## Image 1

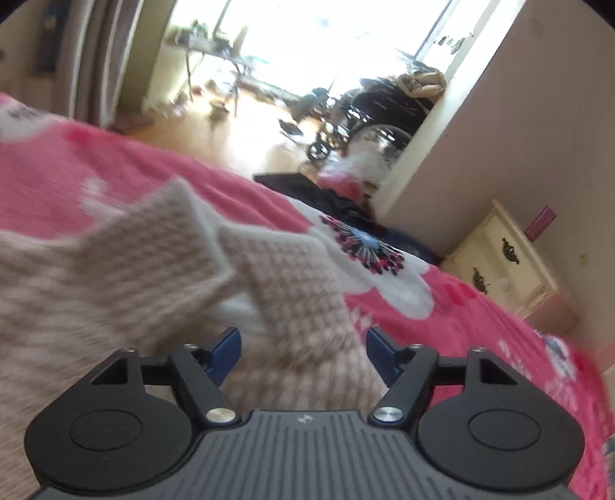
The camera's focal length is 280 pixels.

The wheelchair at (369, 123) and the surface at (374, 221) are 0.62m apart.
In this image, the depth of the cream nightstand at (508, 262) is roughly 0.93m.
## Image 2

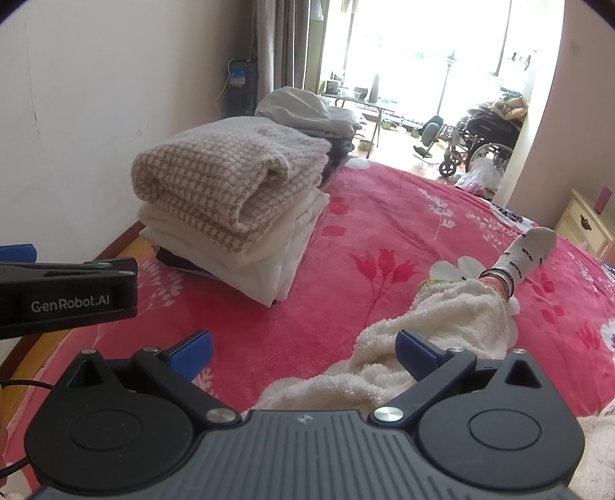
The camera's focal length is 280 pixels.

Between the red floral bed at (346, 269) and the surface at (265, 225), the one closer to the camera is the surface at (265, 225).
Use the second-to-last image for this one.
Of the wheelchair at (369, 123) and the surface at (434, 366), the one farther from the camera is the wheelchair at (369, 123).
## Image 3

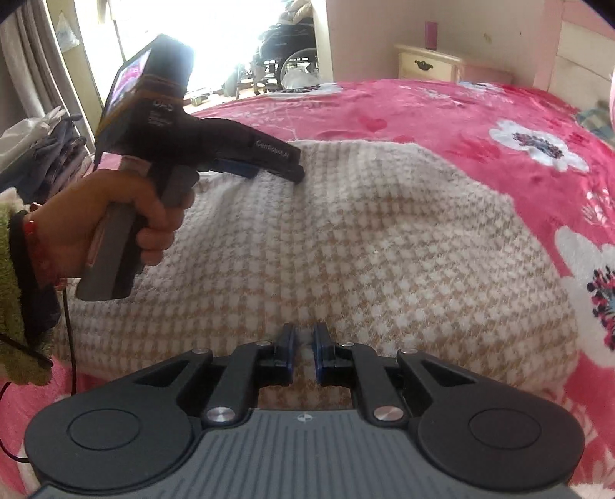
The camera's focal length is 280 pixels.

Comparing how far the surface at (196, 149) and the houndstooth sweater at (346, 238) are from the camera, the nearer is the surface at (196, 149).
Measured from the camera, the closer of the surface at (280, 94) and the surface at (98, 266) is the surface at (98, 266).
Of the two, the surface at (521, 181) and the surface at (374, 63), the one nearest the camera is the surface at (521, 181).
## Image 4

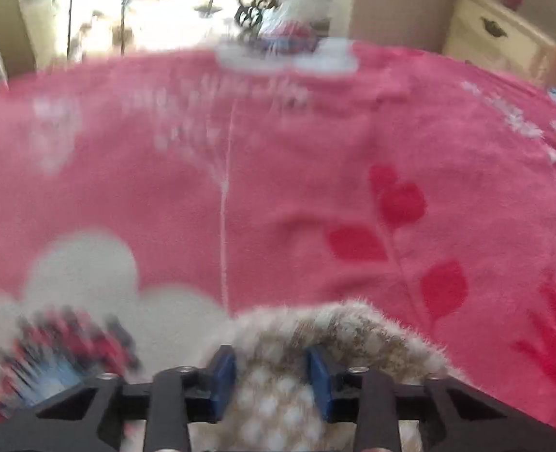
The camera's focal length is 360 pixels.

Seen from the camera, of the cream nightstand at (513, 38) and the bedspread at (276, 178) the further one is the cream nightstand.
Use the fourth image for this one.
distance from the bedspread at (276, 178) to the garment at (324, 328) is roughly 0.21m
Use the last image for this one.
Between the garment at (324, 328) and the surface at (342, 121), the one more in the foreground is the garment at (324, 328).
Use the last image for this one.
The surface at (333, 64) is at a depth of 0.48m.
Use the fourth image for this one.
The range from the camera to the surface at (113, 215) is 0.29m.
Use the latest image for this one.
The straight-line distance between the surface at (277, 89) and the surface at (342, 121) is 0.09m.
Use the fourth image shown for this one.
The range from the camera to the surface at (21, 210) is 0.29m.
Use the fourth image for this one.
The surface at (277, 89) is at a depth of 0.42m.
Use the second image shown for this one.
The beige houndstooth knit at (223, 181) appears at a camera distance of 0.31m.
